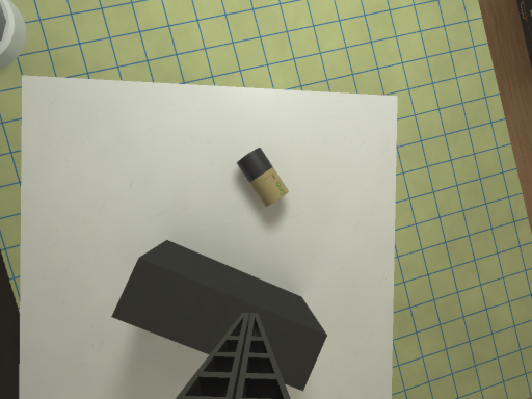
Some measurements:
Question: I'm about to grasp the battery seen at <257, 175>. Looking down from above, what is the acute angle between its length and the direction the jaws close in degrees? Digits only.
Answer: 56

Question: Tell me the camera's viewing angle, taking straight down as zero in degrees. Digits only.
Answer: 6

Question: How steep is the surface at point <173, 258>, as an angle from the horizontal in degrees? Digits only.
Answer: 90

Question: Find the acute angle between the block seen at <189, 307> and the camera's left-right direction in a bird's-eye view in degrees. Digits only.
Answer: 24

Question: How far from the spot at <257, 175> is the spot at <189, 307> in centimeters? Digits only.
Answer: 15.0

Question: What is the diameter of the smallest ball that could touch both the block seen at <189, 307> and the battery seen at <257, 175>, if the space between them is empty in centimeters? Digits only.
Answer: 8.2

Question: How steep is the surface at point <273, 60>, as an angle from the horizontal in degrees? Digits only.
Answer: 0

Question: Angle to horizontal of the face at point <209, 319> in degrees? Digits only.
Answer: 0

